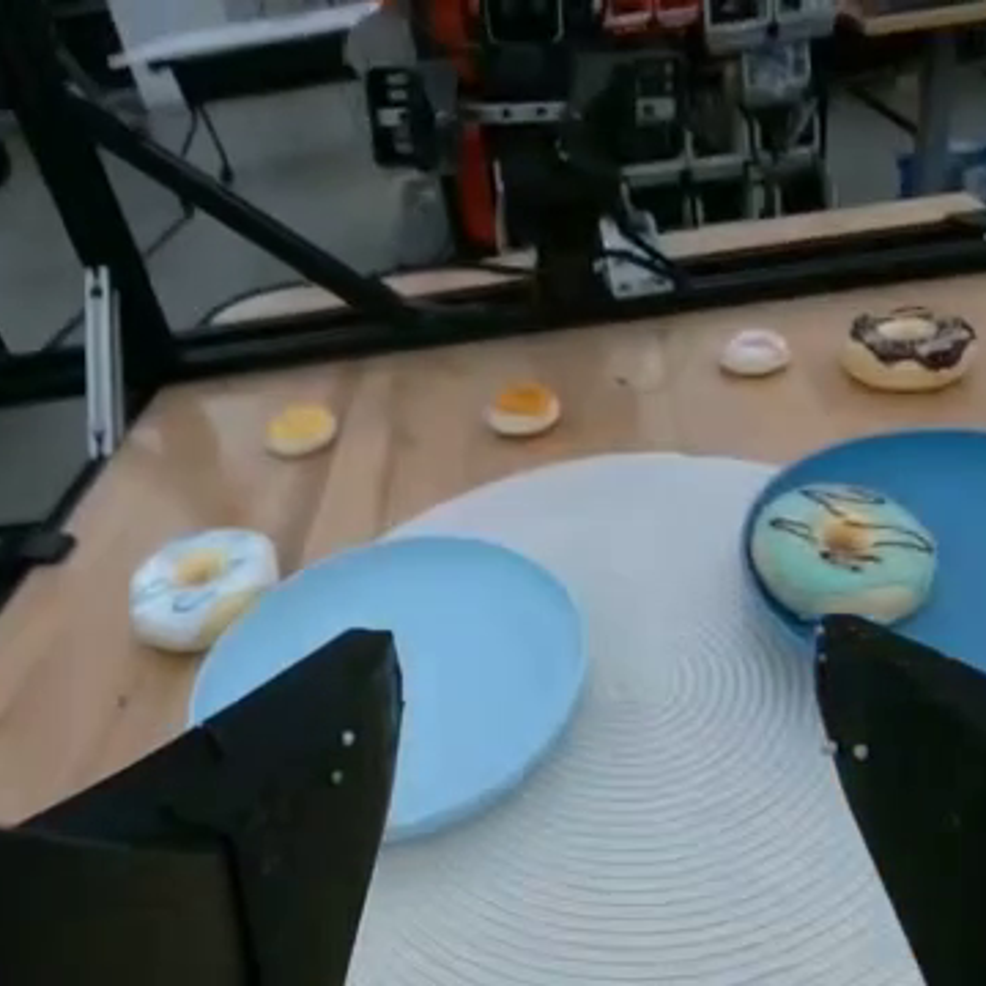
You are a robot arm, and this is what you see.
1. From the camera's view, which way should the gripper move to get away from the white-frosted donut at (198,584): left or right?
[1] left [2] right
[2] right
2. Is the teal donut at (842,551)'s pixel column index in the image higher than the white-frosted donut at (198,584)'s?
[1] yes [2] no
[1] yes
